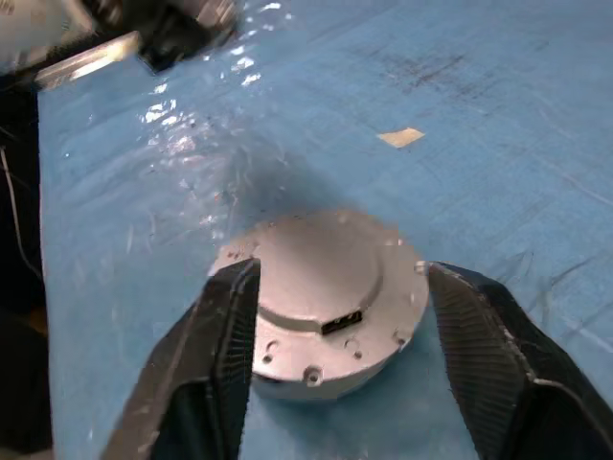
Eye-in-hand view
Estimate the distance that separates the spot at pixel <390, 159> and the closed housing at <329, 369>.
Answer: About 17.0 cm.
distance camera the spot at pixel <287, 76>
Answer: About 38.9 cm.
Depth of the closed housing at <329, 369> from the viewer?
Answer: About 13.8 cm.
